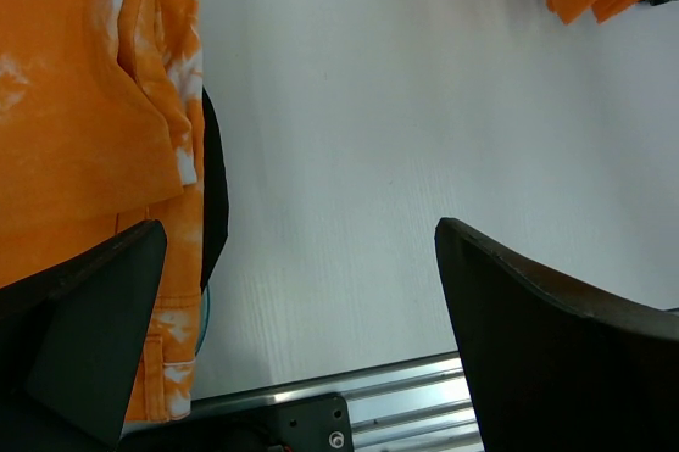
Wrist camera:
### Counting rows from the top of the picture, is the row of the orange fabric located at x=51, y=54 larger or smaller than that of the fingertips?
The row number is smaller for the orange fabric located at x=51, y=54.

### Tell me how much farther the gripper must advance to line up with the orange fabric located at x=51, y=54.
Around 152 mm forward.

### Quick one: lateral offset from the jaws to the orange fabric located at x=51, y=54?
For the orange fabric located at x=51, y=54: 149 mm left.

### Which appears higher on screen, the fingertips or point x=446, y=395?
In the picture, the fingertips appear higher than point x=446, y=395.

